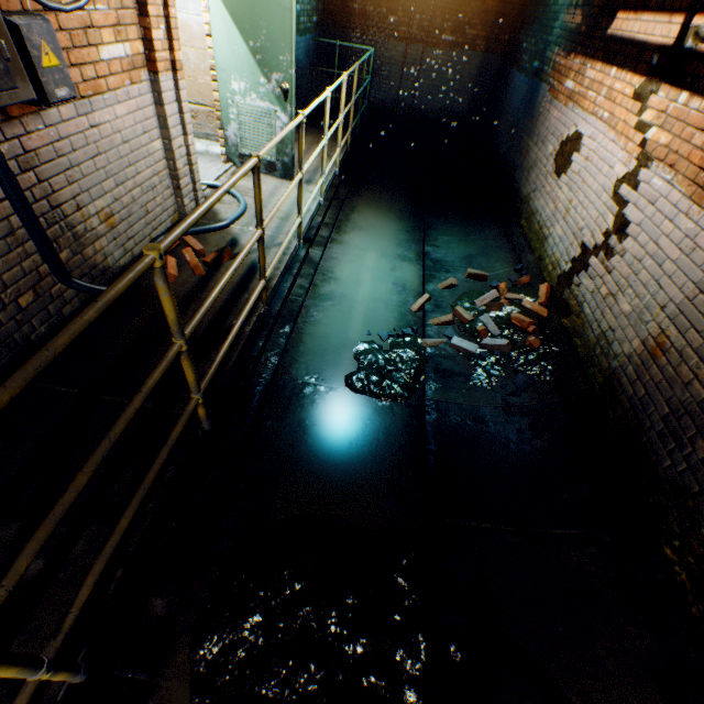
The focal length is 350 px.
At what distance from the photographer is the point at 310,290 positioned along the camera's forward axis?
506cm

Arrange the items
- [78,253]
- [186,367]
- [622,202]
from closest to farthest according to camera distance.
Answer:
1. [186,367]
2. [78,253]
3. [622,202]

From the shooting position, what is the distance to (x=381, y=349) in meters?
4.38

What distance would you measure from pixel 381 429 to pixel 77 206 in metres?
3.19

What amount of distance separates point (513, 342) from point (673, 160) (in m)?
2.12

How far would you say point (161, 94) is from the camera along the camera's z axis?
10.5 feet

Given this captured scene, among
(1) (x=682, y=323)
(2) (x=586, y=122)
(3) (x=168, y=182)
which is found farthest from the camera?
(2) (x=586, y=122)

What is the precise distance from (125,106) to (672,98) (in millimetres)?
4613

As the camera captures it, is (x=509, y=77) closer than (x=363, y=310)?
No

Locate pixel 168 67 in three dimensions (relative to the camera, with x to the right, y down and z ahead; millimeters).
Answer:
(-1670, -2592, 3209)

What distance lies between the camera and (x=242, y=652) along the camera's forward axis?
223cm

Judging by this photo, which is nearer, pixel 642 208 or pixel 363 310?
pixel 642 208

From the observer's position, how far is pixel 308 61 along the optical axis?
789 cm

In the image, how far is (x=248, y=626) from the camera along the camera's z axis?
232 centimetres

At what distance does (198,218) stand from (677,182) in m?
3.60

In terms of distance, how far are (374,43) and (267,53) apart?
22.8 ft

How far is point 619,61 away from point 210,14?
184 inches

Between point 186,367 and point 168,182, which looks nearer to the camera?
point 186,367

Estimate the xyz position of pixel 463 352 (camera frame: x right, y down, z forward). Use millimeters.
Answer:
(1355, 7, 4273)

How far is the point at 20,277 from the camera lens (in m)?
2.35

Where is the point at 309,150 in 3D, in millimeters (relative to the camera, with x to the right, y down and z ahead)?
(-756, -3602, 6281)

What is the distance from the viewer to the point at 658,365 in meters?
2.69

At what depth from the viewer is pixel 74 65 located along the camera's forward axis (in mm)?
2410
